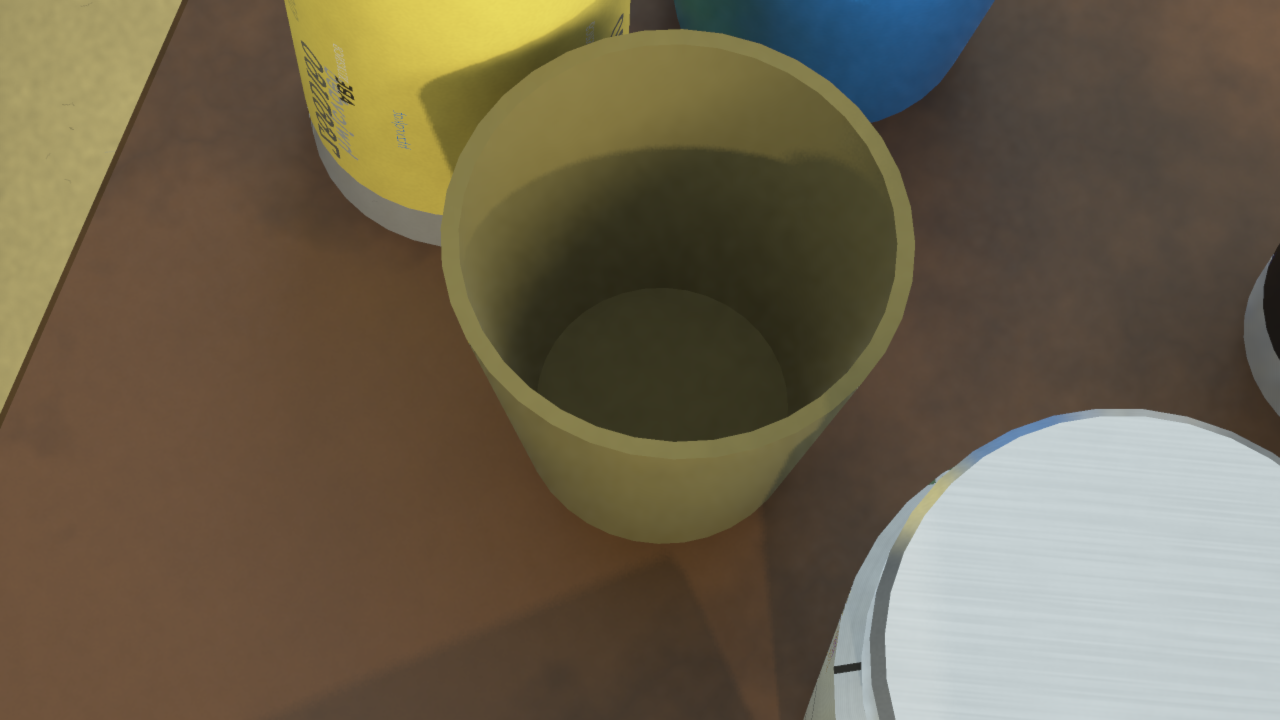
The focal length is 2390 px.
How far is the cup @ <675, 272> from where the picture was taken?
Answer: around 0.475 metres
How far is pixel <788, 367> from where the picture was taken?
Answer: around 0.470 metres
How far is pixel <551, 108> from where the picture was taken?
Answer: around 0.418 metres
